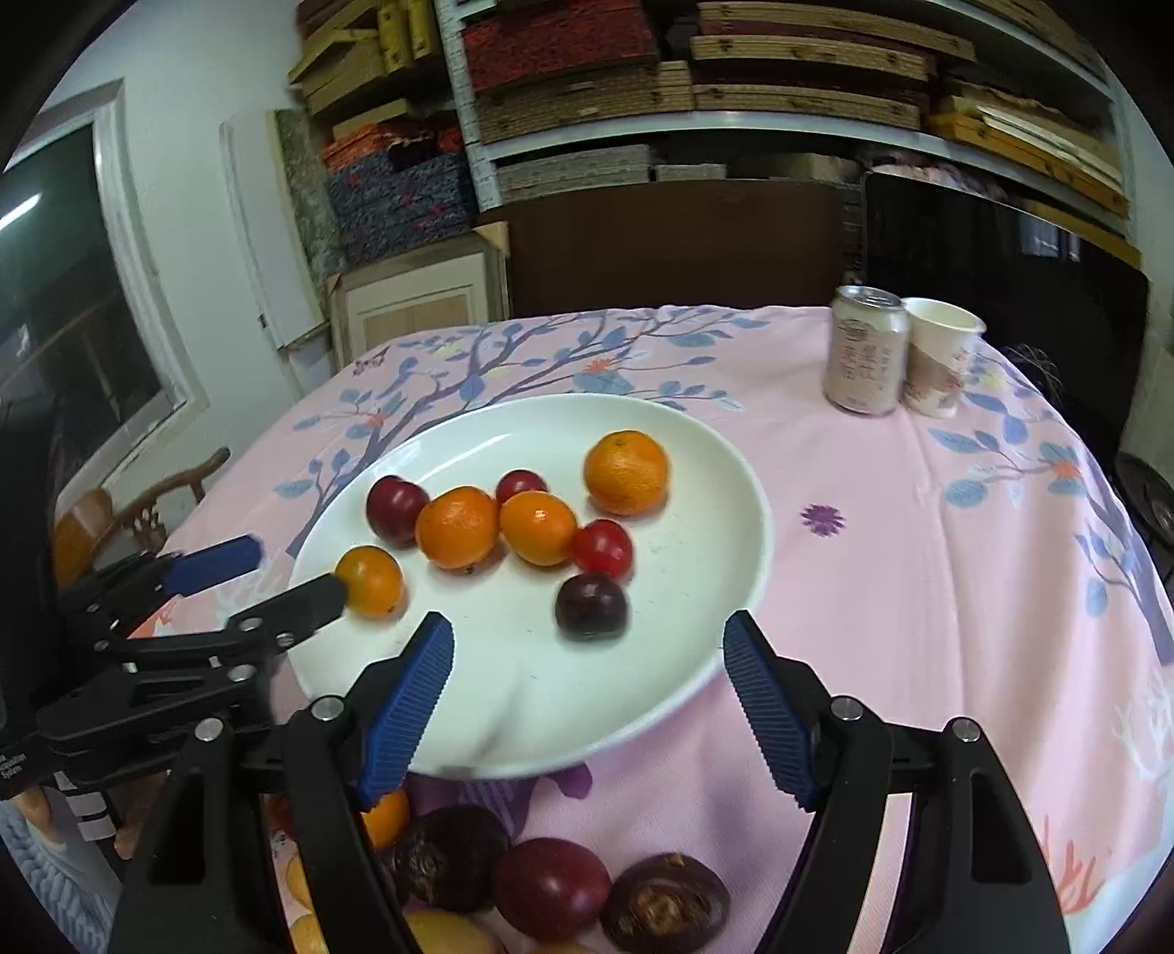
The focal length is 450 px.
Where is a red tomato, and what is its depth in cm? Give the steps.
Position in the image: (601, 548)
Edges: (572, 540), (632, 554)
Span in the image = sqrt((632 - 572)^2 + (554 - 540)^2) = 62 px
Physical span: about 2.8 cm
Depth = focal length * physical span / span in the image = 450 * 2.8 / 62 = 20.3 cm
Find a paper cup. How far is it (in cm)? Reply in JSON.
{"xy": [943, 332], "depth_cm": 23.8}
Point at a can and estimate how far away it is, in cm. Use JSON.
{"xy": [870, 323], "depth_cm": 25.6}
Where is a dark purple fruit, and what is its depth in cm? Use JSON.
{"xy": [446, 856], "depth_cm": 11.6}
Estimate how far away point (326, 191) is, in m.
1.070
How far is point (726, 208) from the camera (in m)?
0.827
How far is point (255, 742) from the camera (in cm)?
6.4
